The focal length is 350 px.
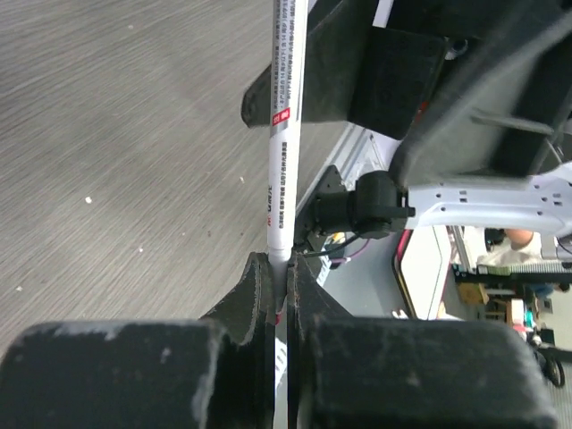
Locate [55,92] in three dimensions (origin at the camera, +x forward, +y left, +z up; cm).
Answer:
(27.2, 18.1, 9.7)

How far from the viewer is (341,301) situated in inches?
23.71

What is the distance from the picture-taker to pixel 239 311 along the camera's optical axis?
8.4 cm

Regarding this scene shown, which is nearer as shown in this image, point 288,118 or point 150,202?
point 288,118

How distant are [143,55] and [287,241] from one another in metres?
0.301

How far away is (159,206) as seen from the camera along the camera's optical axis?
0.337m

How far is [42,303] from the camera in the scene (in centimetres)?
25.1

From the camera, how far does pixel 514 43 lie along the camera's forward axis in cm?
10.9

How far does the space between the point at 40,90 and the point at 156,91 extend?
105 mm

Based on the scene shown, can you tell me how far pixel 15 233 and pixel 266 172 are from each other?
29.2cm

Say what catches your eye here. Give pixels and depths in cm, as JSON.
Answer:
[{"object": "marker barrel", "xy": [281, 134], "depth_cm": 11.6}]

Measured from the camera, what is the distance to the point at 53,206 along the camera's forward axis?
262 mm

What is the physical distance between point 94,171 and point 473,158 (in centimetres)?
28.0

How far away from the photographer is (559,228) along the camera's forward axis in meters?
0.410

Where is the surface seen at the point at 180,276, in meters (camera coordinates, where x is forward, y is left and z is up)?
(0.348, 0.105, -0.060)

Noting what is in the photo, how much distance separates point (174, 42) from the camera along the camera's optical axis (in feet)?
1.211

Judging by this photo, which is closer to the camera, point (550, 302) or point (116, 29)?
point (116, 29)

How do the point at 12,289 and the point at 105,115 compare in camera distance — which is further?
the point at 105,115
